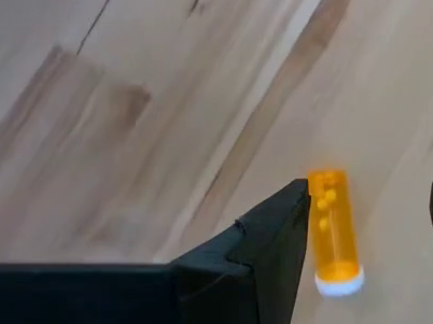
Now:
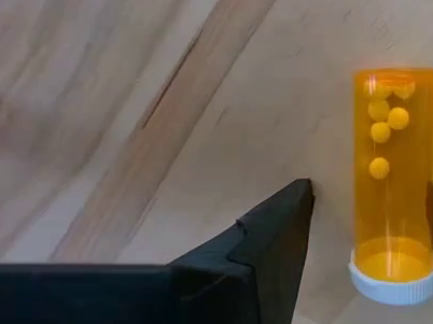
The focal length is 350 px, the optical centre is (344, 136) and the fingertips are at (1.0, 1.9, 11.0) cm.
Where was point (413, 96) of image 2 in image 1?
[335, 184]
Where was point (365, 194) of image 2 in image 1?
[317, 244]
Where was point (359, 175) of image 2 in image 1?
[314, 230]
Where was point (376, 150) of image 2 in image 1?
[321, 215]
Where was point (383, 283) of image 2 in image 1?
[332, 283]
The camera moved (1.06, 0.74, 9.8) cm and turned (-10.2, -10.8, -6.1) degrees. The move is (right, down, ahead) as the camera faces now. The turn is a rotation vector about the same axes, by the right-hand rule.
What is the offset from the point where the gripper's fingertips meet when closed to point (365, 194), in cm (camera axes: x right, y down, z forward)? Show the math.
Same point in image 1: (317, 244)
Lens distortion: small
Corrected for the turn = (317, 244) rotated by (10.2, 10.8, 6.1) degrees = (375, 179)
Parallax in y = 179 - 194 = -15 px
Pixels from centre = 179 - 136 = 43 px
Depth = (focal length × move down - pixels from centre × move ahead) / parallax = (350 × 0.74 - 43 × 9.8) / (-15) = (259 - 421.4) / (-15) = -162.4 / (-15) = 10.8 cm
Right of the camera = (x - centre x) × depth / focal length = (365 - 344) × 10.8 / 350 = 0.6 cm
Down from the camera = (y - centre y) × depth / focal length = (194 - 136) × 10.8 / 350 = 1.8 cm
From the fingertips = (right, down, depth) - fingertips = (0.6, 1.8, 10.8) - (1.0, 1.9, 11.0) = (-0.4, -0.1, -0.2) cm
Between the fingers? yes
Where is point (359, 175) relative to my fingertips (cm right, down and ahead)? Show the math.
Same point in image 1: (314, 230)
Lens distortion: small, but there's too little parallax to triangulate reliably
Estimated depth ≈ 10.0 cm
Right of the camera = (x - centre x) × depth / focal length = (359 - 344) × 10.0 / 350 = 0.4 cm
Down from the camera = (y - centre y) × depth / focal length = (175 - 136) × 10.0 / 350 = 1.1 cm
From the fingertips = (right, down, depth) - fingertips = (0.4, 1.1, 10.0) - (1.0, 1.9, 11.0) = (-0.6, -0.8, -1.0) cm
Between the fingers? maybe
